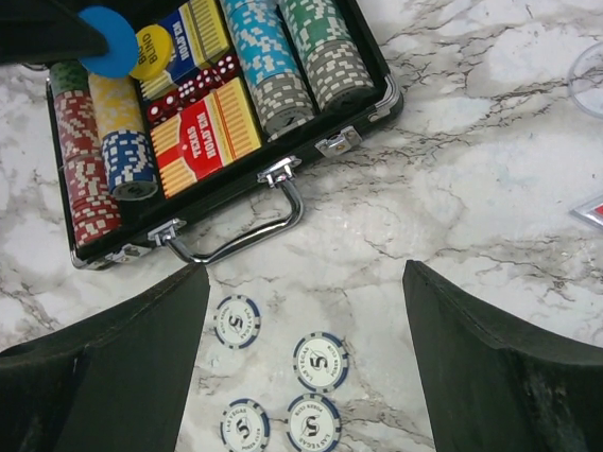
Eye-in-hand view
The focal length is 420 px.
How far should I advance the hand so its fingertips are level with the handle at 246,242? Roughly is fine.
=> Around 11 cm
Estimate the straight-line distance from the gripper tips to the red-and-yellow card box at 204,133. Roughly is fine.
=> Around 21 cm
Is the open briefcase at 235,202 left or right of the robot hand?
=> Left
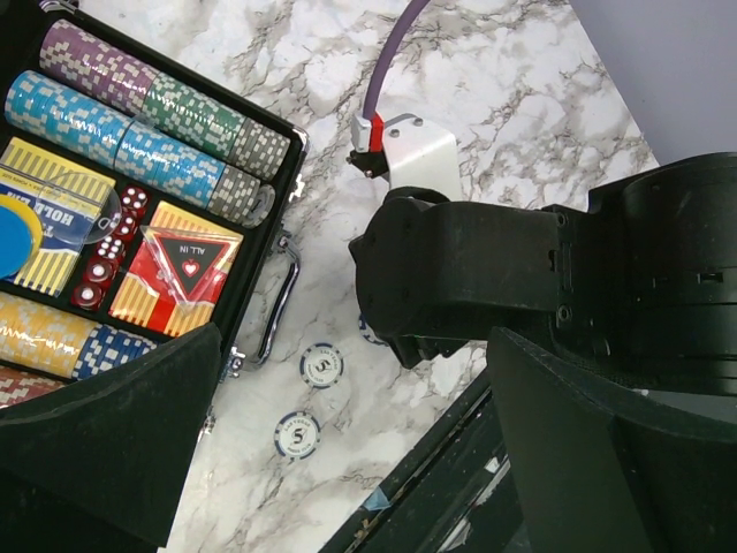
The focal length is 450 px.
How far should I advance the hand so its fingertips are level with the card box at 59,207? Roughly is fine.
=> Around 15 cm
Estimate the straight-line distance from the gripper tips to the white bracket at 420,150. Roughly is fine.
=> Around 16 cm
Is the card box at 59,207 left or right of the robot hand?
=> Left
